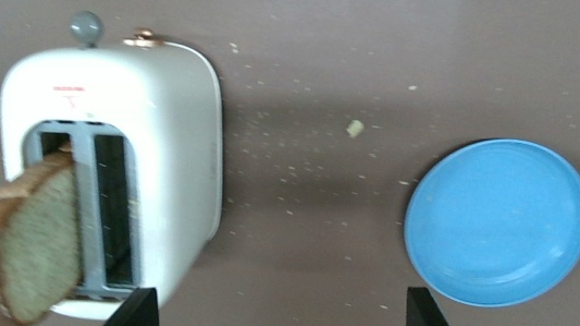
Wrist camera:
Which way, left or right, should the robot turn its wrist to bring the toaster at [134, 107] to the middle of the picture?
a: left
b: right
=> a
Assuming x increases rightward, does the toaster at [134, 107] have a smaller x-coordinate than the image's centre pixel?
a: no
b: yes
=> b
Would the blue plate at [498, 218] have to move rightward in the picture to reach its centre?
a: yes
b: no
=> b
